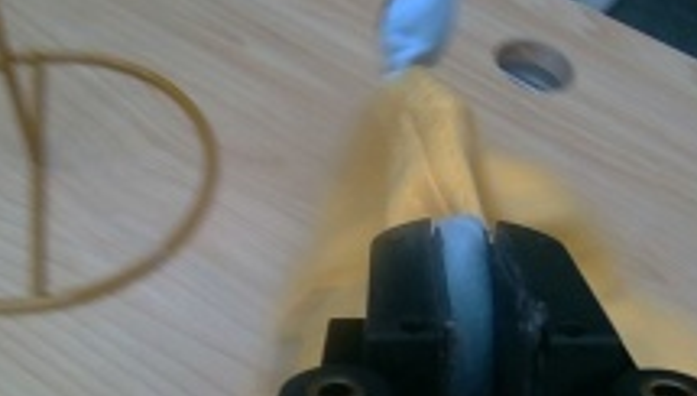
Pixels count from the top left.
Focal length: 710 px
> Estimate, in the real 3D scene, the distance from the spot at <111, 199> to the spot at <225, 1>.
Looks like 16.2 cm.
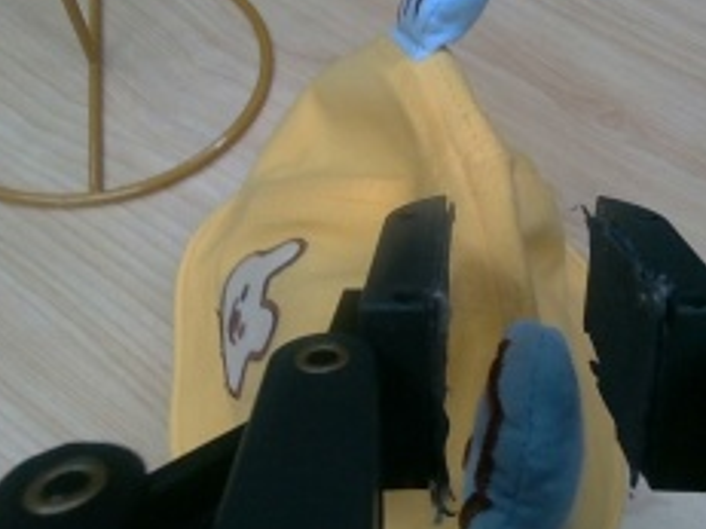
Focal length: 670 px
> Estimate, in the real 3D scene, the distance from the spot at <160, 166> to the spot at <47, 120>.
Looks like 5.7 cm.
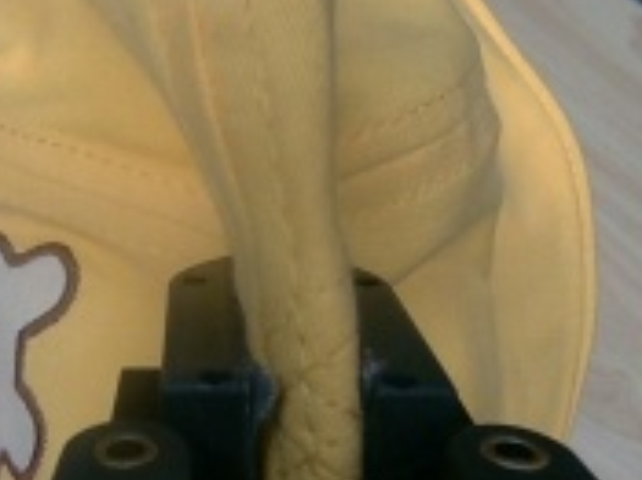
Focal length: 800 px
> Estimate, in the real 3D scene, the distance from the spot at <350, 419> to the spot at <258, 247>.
Looks like 2.1 cm.
